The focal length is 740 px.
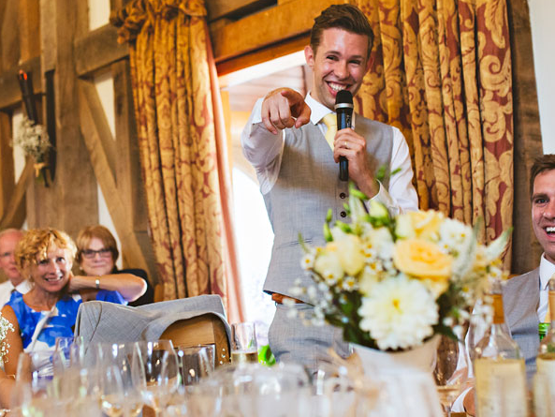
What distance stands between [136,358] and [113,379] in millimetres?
180

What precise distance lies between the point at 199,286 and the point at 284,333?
212 centimetres

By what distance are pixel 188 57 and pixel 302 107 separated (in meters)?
2.54

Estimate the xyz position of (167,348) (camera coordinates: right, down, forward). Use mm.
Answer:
(-211, 267, 1395)

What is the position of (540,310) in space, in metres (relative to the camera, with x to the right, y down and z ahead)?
(0.81, 0.31, 2.31)

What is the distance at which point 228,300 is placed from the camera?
13.8 feet

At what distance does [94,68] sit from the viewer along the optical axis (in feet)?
17.0

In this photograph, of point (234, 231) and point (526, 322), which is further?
point (234, 231)

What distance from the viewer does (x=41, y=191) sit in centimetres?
582

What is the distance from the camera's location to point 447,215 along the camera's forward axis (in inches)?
117

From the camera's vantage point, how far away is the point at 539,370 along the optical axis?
1.28 meters

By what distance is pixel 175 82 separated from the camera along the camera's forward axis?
438 cm

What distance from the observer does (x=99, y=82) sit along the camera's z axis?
5350 millimetres

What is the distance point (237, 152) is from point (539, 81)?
4.54 metres

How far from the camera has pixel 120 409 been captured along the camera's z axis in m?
1.13

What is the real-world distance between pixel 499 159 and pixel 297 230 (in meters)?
1.02

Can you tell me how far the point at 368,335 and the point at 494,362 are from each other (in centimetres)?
23

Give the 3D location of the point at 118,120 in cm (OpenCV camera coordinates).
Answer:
(-109, -60, 500)

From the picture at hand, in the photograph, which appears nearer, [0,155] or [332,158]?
[332,158]

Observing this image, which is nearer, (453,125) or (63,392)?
(63,392)

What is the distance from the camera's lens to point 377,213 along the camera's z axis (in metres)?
1.09

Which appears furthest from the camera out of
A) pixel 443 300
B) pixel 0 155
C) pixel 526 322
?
pixel 0 155

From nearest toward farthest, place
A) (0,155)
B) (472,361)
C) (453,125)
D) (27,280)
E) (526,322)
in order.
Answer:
(472,361) → (526,322) → (453,125) → (27,280) → (0,155)
